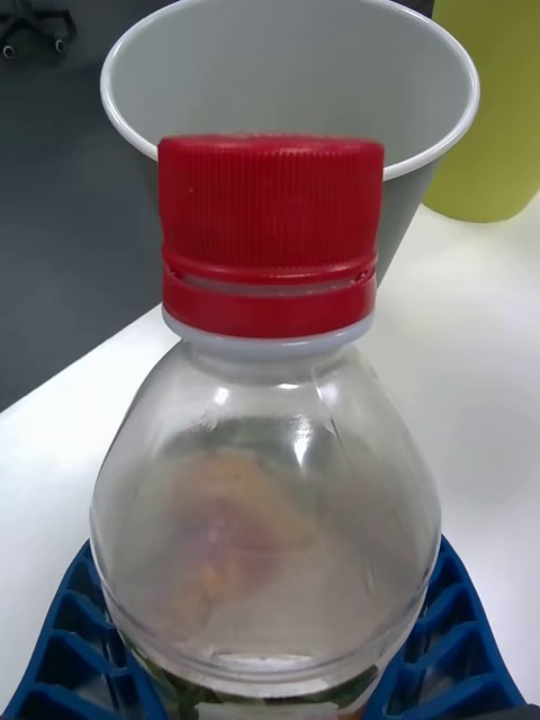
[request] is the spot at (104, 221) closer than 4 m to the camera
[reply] yes
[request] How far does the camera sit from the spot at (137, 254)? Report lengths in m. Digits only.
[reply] 1.6
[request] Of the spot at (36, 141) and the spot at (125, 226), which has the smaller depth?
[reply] spot at (125, 226)
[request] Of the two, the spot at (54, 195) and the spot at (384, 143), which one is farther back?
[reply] spot at (54, 195)
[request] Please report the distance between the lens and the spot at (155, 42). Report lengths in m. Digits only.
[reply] 0.3
